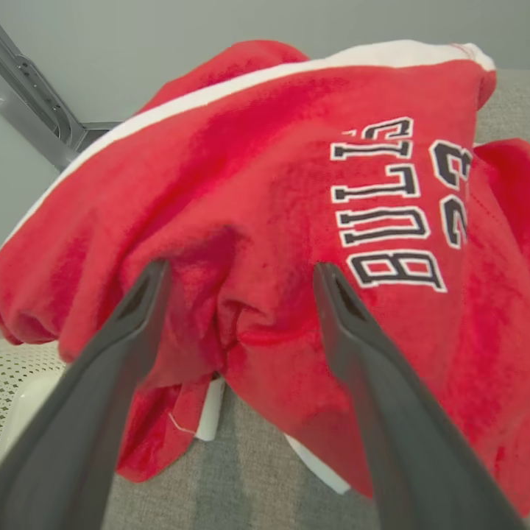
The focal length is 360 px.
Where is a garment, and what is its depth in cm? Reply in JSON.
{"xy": [294, 163], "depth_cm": 11.2}
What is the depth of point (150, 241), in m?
0.110
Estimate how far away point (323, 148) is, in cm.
11.5
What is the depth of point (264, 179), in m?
0.109
